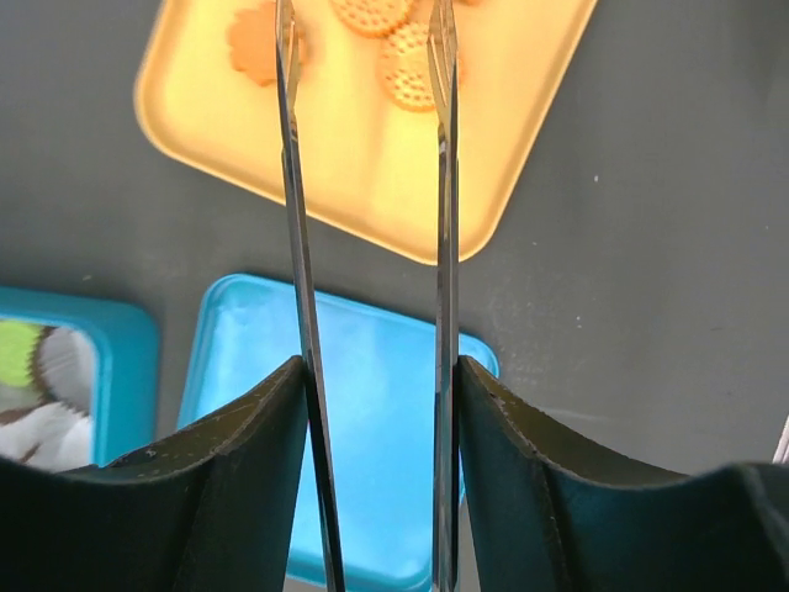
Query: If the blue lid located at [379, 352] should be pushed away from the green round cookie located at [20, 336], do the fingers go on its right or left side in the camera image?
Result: Left.
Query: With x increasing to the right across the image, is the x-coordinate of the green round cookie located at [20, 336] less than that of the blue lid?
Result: Yes.
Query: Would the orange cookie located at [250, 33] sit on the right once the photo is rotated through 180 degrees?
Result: Yes.
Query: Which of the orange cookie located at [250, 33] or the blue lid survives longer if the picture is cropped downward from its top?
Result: The blue lid.
